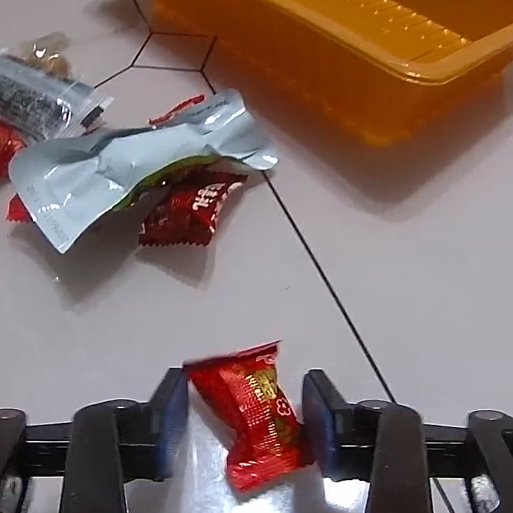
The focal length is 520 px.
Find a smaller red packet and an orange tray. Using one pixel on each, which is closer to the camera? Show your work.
Smaller red packet: at (240, 386), depth: about 15.9 cm
Orange tray: at (376, 17), depth: about 35.8 cm
Comparison: 15.9 < 35.8
Closer: smaller red packet
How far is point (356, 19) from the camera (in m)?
0.351
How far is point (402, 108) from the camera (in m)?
0.234
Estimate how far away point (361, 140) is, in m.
0.266
